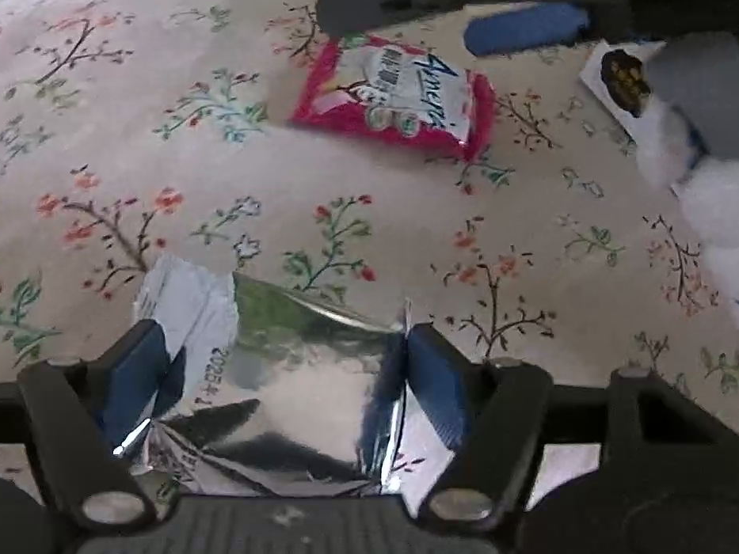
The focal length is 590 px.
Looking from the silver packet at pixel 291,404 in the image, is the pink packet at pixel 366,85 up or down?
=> Up
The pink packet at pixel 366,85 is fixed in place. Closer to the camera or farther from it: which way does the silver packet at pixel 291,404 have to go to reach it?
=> Farther
